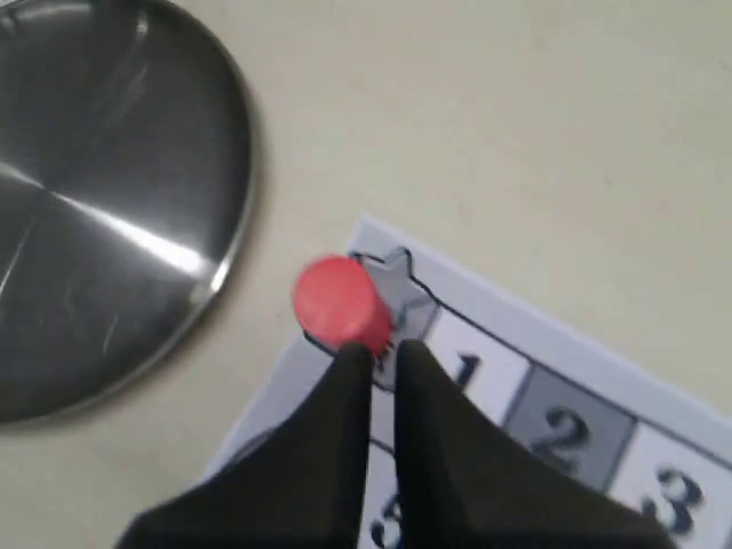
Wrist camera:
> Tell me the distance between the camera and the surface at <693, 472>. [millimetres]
234
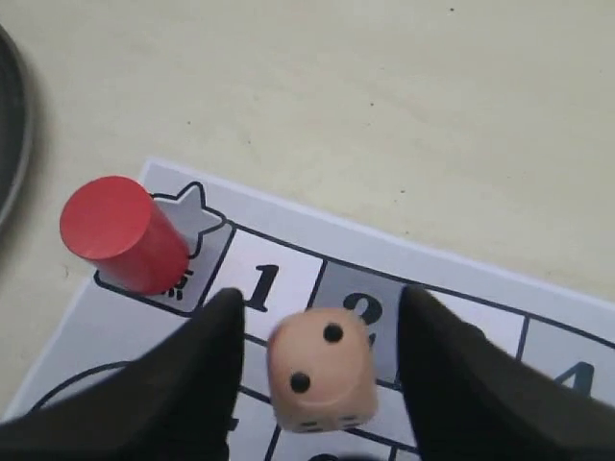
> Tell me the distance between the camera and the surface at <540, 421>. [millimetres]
61
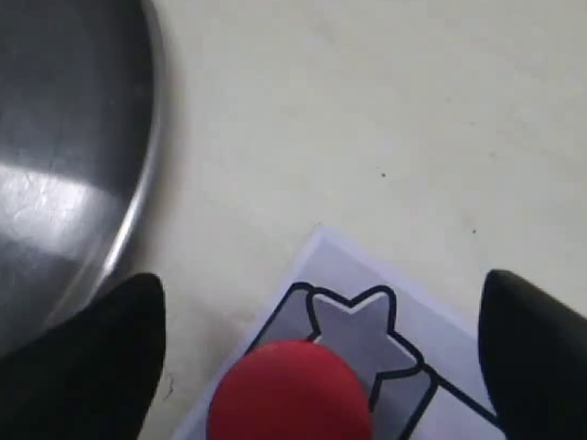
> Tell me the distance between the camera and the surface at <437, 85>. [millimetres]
192
